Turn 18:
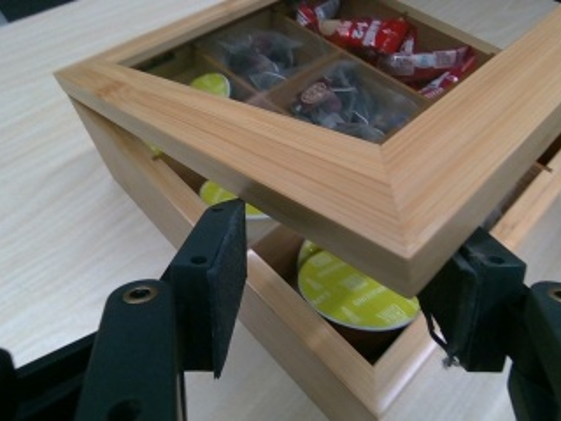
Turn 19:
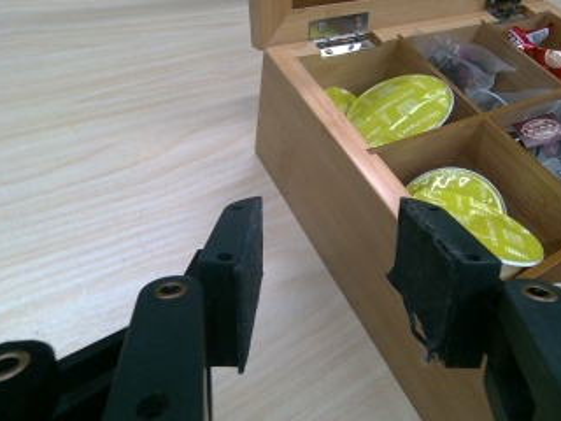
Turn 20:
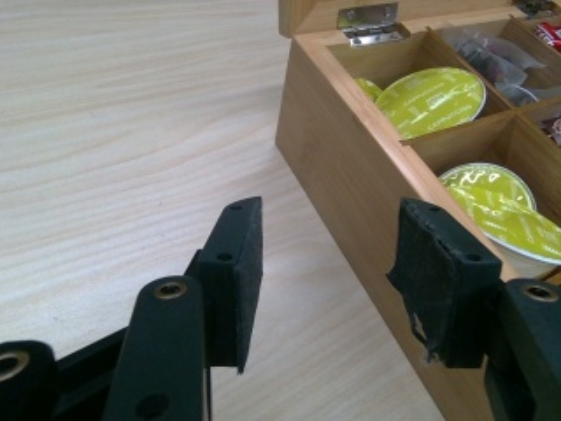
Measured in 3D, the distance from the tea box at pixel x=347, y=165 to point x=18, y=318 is 15.7 cm.
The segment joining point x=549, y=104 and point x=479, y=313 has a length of 15.8 cm.
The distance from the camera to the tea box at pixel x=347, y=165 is 17.3 cm.
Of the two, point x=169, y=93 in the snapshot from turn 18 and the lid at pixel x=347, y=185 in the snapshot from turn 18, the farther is point x=169, y=93 in the snapshot from turn 18.
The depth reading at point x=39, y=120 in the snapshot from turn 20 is 23.1 cm.
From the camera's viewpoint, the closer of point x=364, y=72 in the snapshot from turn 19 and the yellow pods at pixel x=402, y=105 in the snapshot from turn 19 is the yellow pods at pixel x=402, y=105 in the snapshot from turn 19.
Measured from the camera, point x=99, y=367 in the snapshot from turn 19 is 6.5 cm away.
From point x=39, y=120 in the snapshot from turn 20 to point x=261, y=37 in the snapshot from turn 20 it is 17.5 cm.
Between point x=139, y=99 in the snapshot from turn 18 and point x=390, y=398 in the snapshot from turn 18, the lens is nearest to point x=390, y=398 in the snapshot from turn 18.
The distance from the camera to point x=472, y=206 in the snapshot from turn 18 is 7.0 cm.
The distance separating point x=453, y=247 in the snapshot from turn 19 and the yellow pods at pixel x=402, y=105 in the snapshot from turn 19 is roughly 12.6 cm.
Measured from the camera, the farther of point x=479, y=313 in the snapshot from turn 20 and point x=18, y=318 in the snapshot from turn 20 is point x=18, y=318 in the snapshot from turn 20.
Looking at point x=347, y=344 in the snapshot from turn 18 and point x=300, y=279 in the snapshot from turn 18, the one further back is point x=300, y=279 in the snapshot from turn 18.
